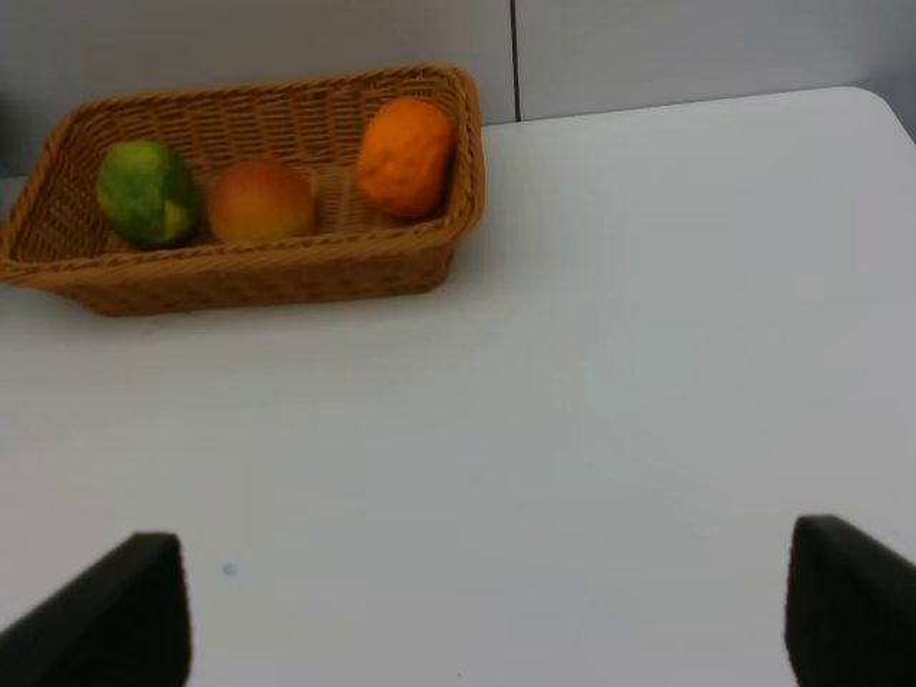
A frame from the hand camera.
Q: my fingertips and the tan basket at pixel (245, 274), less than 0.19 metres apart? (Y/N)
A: N.
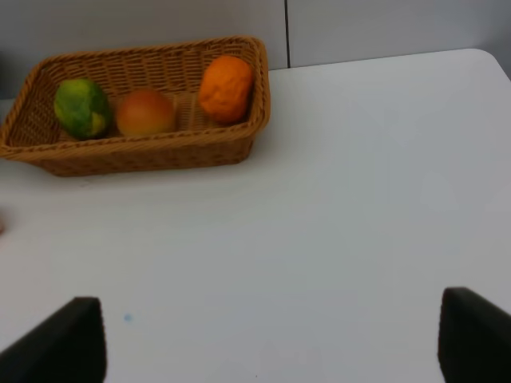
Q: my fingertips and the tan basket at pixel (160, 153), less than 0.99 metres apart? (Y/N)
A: Y.
